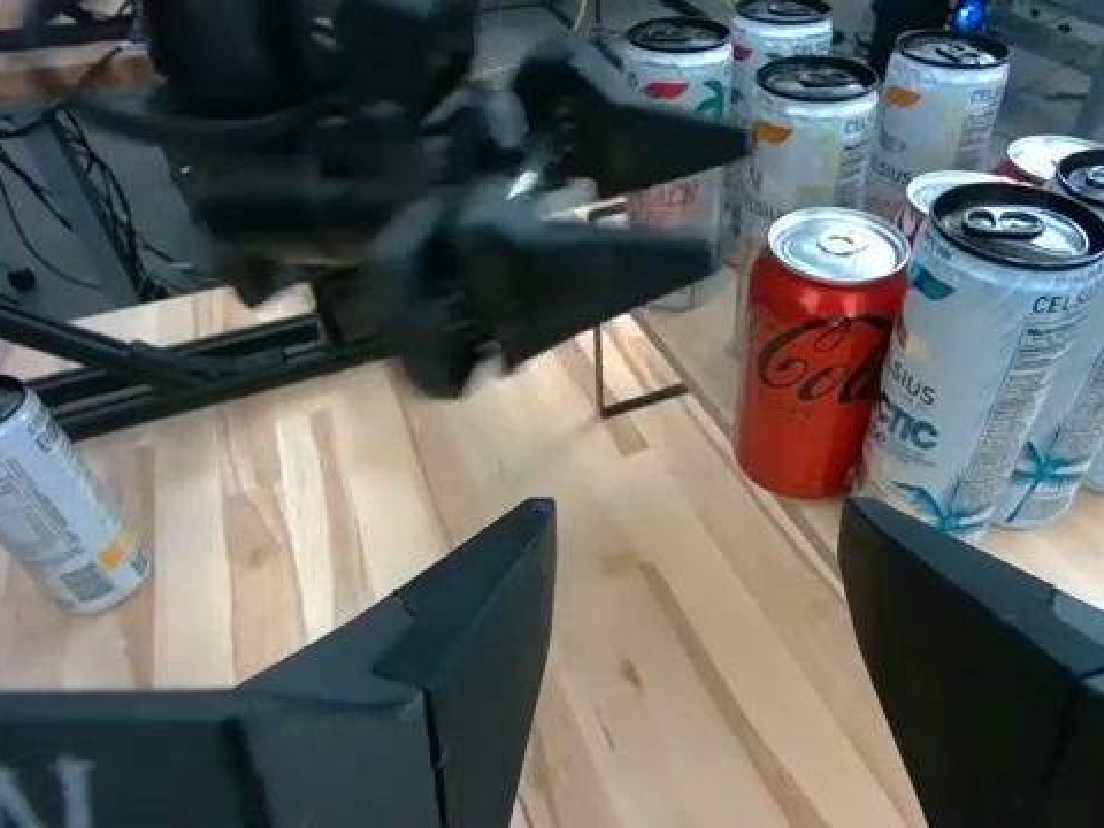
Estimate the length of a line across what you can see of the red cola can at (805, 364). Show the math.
Actual span ≈ 13.7 cm
Edge pixels: (773, 493), (844, 208)
Span in the image = √((844 - 773)² + (493 - 208)²) = 294 px
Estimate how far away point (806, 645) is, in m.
0.46
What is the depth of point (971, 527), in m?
0.30
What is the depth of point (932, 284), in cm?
23.6
